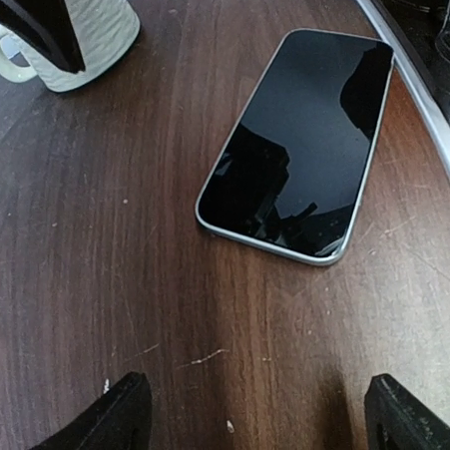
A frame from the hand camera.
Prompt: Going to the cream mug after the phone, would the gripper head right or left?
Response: Left.

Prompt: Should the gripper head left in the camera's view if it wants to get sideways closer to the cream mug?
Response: Yes.

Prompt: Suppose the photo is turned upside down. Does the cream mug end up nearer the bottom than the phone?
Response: Yes.

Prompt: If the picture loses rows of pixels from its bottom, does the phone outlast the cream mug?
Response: No.

